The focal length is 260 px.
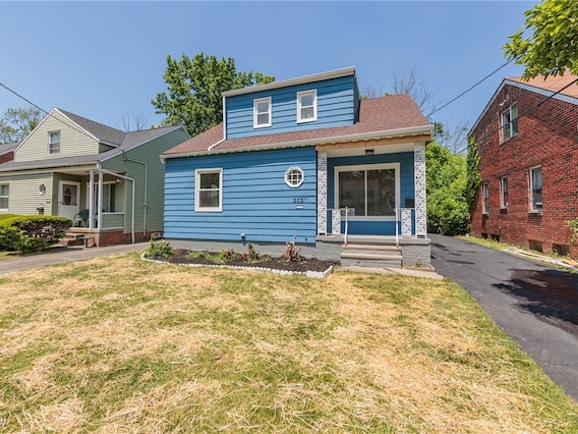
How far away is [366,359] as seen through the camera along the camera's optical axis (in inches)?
110

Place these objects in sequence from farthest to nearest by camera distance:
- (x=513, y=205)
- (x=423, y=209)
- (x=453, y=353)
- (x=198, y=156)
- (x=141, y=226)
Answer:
(x=141, y=226) > (x=513, y=205) > (x=198, y=156) > (x=423, y=209) > (x=453, y=353)

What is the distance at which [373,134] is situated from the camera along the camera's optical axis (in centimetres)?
747

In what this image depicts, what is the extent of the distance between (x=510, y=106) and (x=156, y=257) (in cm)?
1642

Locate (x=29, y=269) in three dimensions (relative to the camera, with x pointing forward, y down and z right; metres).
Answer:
(6.80, 1.47, -7.34)

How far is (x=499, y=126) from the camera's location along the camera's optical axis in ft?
43.9

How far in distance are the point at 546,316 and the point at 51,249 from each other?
51.3 feet

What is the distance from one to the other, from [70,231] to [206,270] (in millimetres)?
9692

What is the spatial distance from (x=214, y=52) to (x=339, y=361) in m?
27.5

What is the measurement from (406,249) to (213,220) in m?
6.40

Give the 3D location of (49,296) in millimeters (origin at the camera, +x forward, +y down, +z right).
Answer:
(4561, 1496, -4519)

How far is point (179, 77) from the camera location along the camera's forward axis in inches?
943

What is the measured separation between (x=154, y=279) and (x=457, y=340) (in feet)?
19.2

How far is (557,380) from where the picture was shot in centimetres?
262

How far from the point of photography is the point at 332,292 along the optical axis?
512 centimetres

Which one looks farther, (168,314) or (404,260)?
(404,260)

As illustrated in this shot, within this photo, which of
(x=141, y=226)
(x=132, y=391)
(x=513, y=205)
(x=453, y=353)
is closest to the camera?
(x=132, y=391)

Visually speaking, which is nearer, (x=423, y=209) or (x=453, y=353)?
(x=453, y=353)

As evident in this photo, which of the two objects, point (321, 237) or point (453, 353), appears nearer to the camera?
point (453, 353)

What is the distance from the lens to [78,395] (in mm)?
2097

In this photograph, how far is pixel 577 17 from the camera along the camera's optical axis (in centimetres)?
348

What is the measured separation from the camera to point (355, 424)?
1921mm

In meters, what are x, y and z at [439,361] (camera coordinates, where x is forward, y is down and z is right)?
(2.83, 1.54, 1.59)
